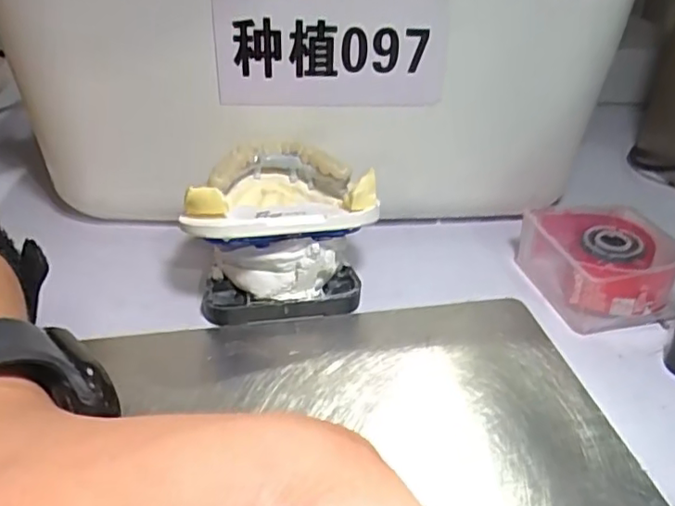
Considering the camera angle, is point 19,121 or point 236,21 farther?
point 19,121

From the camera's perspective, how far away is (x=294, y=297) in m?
0.261

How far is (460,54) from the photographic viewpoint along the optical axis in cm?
26.4

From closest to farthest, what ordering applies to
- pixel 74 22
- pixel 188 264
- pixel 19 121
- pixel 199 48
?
pixel 199 48 → pixel 74 22 → pixel 188 264 → pixel 19 121

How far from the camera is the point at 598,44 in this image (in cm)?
28.3

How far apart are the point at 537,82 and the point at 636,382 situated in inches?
5.51

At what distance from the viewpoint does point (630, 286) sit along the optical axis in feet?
0.836

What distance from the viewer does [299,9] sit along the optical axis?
0.803 ft

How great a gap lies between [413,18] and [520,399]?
159mm

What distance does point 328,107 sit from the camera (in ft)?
0.936

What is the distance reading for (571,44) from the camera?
277mm

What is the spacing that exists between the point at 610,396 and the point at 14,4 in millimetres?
289

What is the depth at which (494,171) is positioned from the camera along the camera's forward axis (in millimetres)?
318

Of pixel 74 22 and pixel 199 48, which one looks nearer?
pixel 199 48

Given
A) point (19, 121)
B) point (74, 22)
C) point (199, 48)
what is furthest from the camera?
point (19, 121)

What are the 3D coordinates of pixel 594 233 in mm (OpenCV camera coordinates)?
(115, -9, 272)

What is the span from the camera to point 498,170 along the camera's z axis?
31.8cm

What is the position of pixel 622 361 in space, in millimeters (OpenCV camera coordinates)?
(115, 44, 245)

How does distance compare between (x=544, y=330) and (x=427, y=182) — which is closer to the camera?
(x=544, y=330)

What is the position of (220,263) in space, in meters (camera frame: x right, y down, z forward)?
(-0.051, 0.005, 0.272)

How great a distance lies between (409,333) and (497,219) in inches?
4.44

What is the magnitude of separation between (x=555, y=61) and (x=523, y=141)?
4.3 centimetres

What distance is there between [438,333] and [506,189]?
108mm
